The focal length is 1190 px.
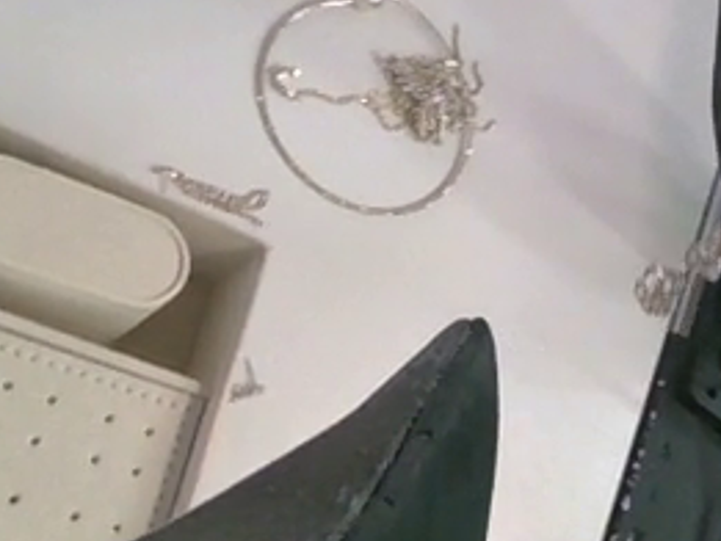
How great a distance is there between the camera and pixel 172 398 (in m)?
0.378

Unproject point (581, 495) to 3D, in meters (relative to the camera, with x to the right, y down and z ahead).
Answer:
(0.101, 0.102, 0.538)

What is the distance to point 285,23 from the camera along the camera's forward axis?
538 mm

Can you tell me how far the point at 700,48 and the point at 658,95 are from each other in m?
0.060

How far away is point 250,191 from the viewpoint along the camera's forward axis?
19.82 inches

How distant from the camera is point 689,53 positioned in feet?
2.214

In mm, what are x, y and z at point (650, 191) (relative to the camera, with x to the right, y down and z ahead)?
(155, -42, 623)

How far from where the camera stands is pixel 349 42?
0.552m

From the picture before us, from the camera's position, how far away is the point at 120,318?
37.7cm

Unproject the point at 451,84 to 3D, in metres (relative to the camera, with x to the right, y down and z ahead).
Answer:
(0.045, -0.090, 0.574)

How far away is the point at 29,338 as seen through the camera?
0.365 metres

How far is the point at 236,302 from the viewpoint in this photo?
0.394m

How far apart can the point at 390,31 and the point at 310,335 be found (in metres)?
0.158

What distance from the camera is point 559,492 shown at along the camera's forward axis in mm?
531

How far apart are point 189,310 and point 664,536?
10.63 inches
